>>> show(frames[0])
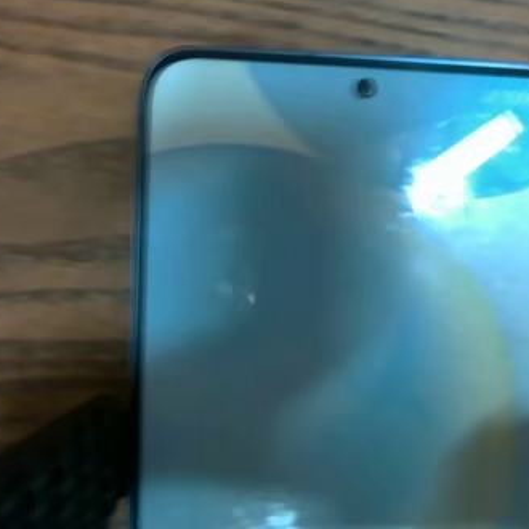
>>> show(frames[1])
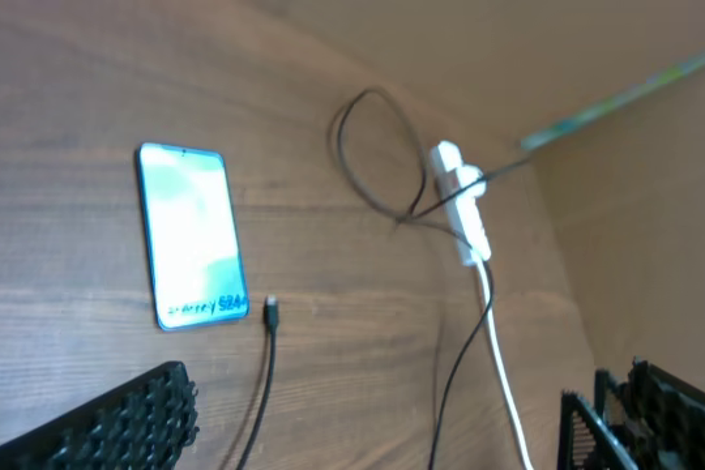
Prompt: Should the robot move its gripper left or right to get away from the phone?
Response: right

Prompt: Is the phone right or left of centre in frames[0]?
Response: right

